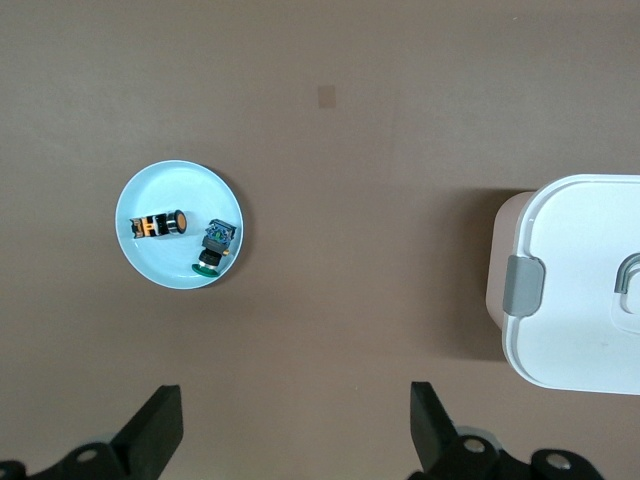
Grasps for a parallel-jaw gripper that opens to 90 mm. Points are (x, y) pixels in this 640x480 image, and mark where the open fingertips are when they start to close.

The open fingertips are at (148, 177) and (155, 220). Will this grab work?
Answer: No

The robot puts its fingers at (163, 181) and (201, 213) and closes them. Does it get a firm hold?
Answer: No

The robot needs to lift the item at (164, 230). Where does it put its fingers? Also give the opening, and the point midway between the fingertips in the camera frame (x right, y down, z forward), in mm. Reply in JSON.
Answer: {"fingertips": [[160, 206], [166, 240]], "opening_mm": 50, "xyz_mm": [-231, -30, 560]}

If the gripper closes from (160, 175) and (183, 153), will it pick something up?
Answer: No

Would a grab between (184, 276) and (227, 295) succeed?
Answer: No

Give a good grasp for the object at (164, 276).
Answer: [[199, 244], [249, 243]]

